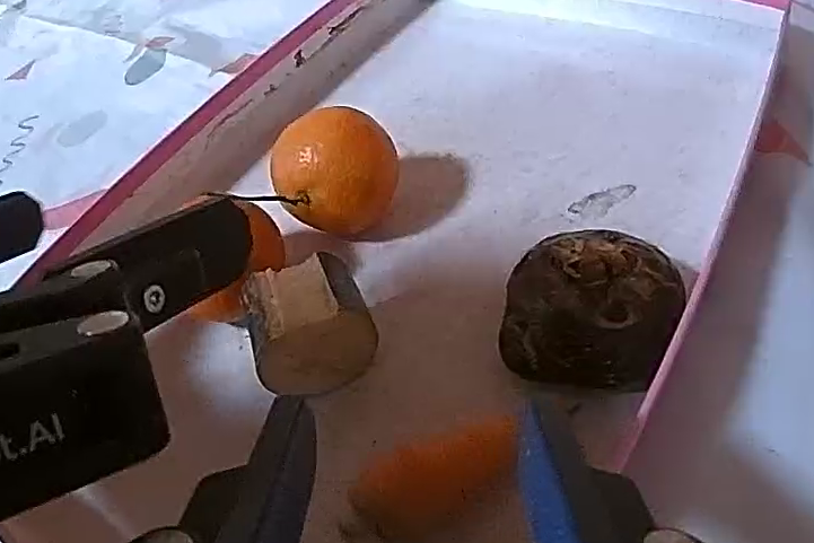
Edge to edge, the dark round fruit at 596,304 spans 4 cm.
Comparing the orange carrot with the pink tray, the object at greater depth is the pink tray.
